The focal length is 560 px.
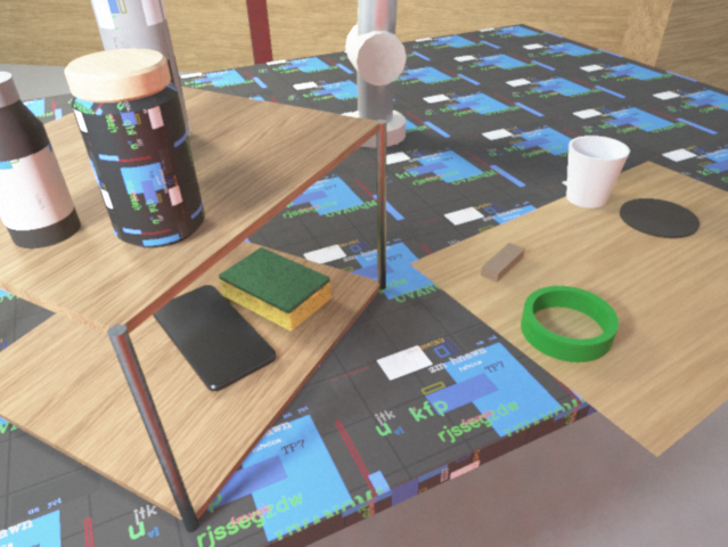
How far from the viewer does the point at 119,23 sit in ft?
1.406

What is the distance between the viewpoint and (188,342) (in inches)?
22.24

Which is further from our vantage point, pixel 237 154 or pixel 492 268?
pixel 492 268

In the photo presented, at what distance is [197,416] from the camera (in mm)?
500

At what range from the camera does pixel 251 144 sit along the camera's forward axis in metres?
0.500

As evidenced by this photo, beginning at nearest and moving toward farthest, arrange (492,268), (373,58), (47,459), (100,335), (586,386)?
(47,459) → (586,386) → (100,335) → (492,268) → (373,58)

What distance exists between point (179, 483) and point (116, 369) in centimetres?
20.4

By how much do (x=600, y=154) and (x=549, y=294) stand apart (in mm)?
306

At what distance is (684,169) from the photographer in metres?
0.881

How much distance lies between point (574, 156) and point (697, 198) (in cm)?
20.6

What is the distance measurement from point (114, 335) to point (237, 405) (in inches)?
8.89

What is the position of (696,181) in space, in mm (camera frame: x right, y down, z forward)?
(503, -139, 846)

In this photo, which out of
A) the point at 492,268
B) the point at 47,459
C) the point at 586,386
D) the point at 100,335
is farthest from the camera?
the point at 492,268

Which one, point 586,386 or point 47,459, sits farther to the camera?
point 586,386

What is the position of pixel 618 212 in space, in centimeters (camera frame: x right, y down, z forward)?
(35.4, -8.5, 77.9)

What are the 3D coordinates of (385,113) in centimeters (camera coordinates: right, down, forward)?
(3.7, -27.3, 95.4)

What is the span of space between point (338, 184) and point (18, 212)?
21.69 inches

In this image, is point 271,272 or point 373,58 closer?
point 271,272

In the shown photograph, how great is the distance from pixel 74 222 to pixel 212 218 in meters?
0.092

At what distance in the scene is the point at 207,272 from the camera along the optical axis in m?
0.673

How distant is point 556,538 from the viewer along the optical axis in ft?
3.672

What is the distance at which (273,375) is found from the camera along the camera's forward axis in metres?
0.538

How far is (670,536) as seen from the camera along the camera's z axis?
3.668 feet
